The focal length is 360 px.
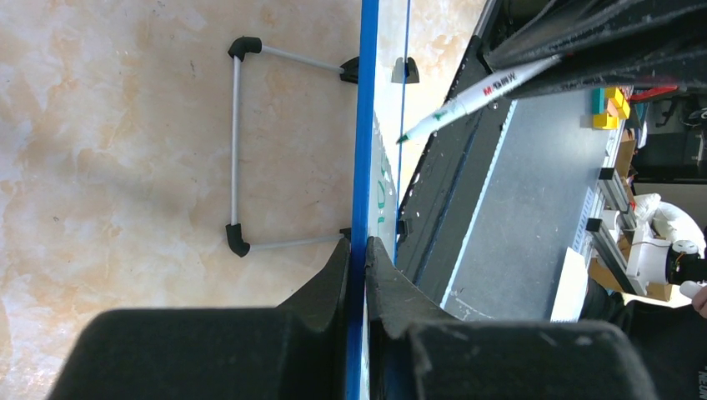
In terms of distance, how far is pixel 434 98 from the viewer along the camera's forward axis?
407mm

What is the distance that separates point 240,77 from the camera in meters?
0.260

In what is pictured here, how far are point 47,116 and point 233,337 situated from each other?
23.3 centimetres

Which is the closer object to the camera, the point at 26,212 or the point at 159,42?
the point at 26,212

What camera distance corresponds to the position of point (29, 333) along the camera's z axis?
7.64 inches

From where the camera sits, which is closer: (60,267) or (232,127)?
(60,267)

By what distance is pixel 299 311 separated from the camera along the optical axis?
0.077 meters

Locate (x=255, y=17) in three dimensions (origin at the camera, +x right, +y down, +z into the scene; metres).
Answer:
(-0.077, -0.135, 0.264)

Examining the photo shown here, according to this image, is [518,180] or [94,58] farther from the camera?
[518,180]

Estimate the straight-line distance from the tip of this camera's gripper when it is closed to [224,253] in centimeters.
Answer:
15.0

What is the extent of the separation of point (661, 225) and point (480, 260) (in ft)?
2.331

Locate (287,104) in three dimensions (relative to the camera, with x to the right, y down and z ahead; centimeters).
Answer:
(-5.8, -7.6, 28.6)

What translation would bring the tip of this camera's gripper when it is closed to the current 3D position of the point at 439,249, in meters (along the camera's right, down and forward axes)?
(0.094, 0.039, 0.273)

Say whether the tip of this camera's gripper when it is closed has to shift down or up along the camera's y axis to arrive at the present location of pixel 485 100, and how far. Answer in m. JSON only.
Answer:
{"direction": "up", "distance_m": 0.064}

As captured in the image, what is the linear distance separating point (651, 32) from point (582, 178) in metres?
0.681

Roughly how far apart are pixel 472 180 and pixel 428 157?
3.51 inches

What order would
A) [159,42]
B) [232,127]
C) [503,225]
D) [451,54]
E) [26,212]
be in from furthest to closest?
[503,225] > [451,54] > [232,127] > [159,42] > [26,212]

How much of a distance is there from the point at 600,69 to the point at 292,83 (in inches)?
8.42

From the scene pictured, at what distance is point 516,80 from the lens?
0.156 meters

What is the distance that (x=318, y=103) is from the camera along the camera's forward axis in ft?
1.001

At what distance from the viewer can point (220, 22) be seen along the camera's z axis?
0.248 meters

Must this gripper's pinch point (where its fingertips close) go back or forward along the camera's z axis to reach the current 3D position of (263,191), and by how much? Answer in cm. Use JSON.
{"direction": "forward", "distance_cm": 12.9}

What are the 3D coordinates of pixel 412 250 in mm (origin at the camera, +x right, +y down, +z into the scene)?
(58, 55, 397)

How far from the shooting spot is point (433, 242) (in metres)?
0.417

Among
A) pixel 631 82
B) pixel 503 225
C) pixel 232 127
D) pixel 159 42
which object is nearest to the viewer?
pixel 631 82

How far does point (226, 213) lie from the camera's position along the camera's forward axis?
0.260 meters

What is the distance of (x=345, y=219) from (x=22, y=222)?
0.219 metres
